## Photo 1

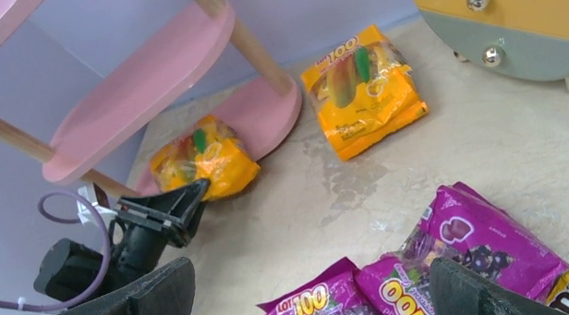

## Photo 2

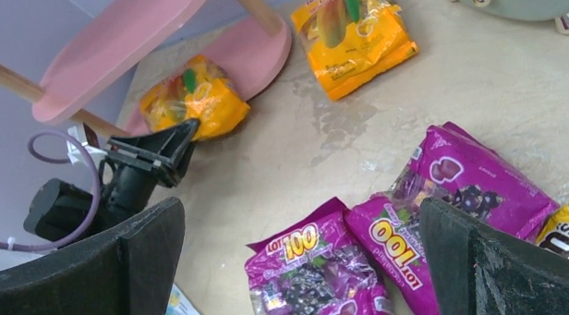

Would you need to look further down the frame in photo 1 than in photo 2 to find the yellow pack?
yes

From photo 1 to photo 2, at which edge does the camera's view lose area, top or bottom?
top

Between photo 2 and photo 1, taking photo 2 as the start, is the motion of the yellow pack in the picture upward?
no

